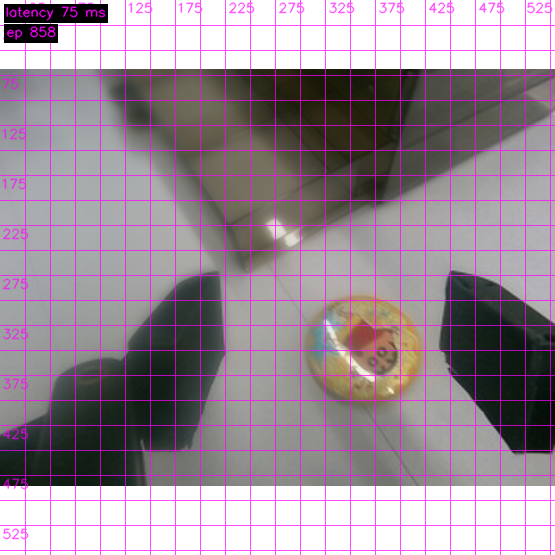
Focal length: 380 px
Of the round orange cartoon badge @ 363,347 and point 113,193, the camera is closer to the round orange cartoon badge @ 363,347.
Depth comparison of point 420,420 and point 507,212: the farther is point 507,212.
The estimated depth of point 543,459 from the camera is 12.6 centimetres.
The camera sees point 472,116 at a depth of 16.2 centimetres.
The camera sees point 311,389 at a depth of 14.2 centimetres.
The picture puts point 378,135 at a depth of 15.7 centimetres.
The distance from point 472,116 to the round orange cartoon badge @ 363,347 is 11.4 centimetres.
